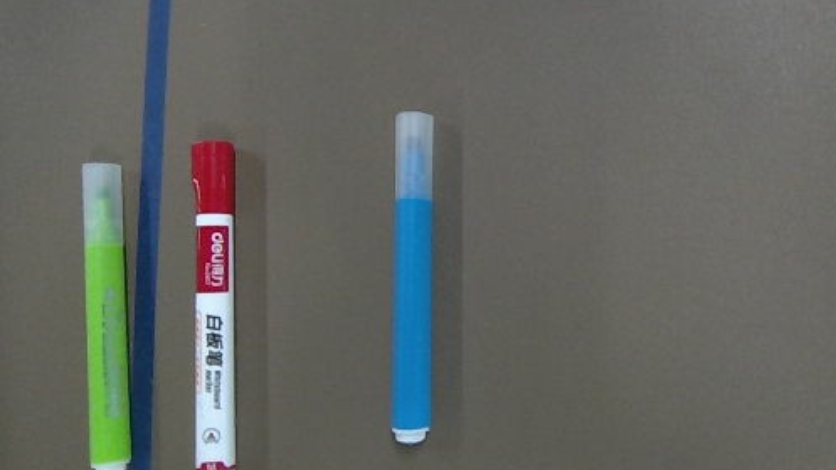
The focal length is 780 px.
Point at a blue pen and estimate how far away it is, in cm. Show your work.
Pixel: (412, 322)
Endpoints: (410, 443), (414, 112)
Span in the image = √((414 - 410)² + (443 - 112)²) = 331 px
Actual span ≈ 13.3 cm
Distance from the camera = focal length × actual span / span in the image = 780 × 13.3 / 331 = 31.3 cm
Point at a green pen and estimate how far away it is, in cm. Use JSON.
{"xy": [101, 179], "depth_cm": 33.3}
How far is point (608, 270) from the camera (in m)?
0.31
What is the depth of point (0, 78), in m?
0.35
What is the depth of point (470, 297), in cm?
32.0
